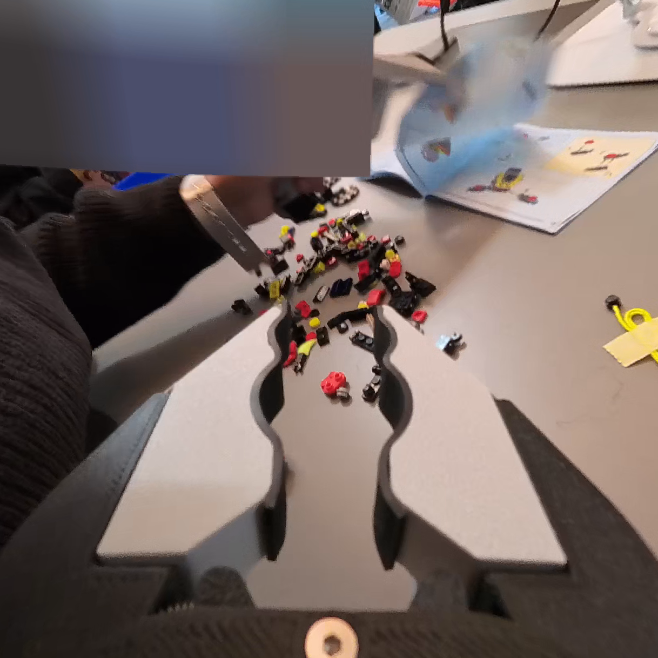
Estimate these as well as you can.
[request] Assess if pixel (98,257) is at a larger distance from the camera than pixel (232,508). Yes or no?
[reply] yes
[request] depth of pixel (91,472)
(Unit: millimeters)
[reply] 75 millimetres
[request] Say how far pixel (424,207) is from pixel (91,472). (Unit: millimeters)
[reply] 346 millimetres
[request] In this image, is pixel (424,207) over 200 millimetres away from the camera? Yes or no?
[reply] yes
